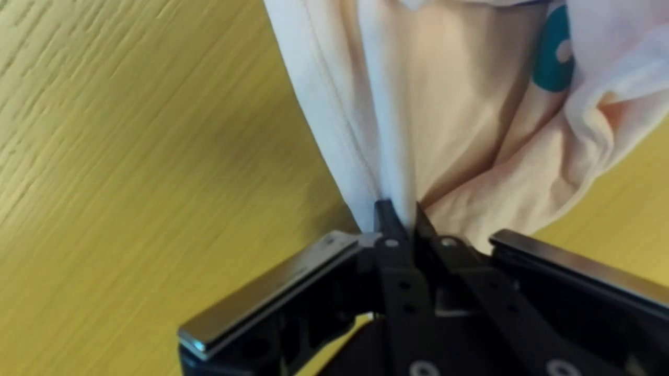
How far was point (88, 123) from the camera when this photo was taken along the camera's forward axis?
0.520 ft

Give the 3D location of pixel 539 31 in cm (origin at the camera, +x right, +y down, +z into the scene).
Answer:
(9.3, -7.1, 17.2)

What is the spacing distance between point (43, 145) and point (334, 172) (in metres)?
0.12

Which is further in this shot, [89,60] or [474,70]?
[474,70]

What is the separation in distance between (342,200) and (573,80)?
0.12 metres

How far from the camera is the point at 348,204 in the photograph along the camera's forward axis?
7.04 inches

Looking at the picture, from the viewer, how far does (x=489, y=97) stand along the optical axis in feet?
0.58

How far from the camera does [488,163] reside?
186mm

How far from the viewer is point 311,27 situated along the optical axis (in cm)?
15.1

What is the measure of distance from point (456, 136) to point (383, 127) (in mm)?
41

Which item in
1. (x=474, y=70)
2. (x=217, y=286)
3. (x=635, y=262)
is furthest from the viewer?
(x=635, y=262)

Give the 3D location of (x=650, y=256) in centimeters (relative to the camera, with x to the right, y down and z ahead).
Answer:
(19.9, 4.3, 24.0)

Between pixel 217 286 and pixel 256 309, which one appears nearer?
pixel 256 309

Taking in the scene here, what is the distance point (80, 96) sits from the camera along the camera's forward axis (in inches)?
6.08

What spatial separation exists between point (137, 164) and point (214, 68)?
0.05 metres

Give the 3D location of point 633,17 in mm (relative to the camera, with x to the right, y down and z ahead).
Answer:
(120, -68, 153)

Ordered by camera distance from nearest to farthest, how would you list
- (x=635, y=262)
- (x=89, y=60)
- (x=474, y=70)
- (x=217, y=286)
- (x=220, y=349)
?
1. (x=220, y=349)
2. (x=89, y=60)
3. (x=474, y=70)
4. (x=217, y=286)
5. (x=635, y=262)

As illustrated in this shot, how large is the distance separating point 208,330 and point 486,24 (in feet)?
0.53

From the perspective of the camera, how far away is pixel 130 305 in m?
0.19

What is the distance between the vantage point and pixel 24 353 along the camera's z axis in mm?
193

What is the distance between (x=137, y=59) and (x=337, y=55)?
0.262 ft

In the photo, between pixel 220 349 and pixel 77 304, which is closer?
pixel 220 349

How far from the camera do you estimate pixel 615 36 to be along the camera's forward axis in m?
0.16
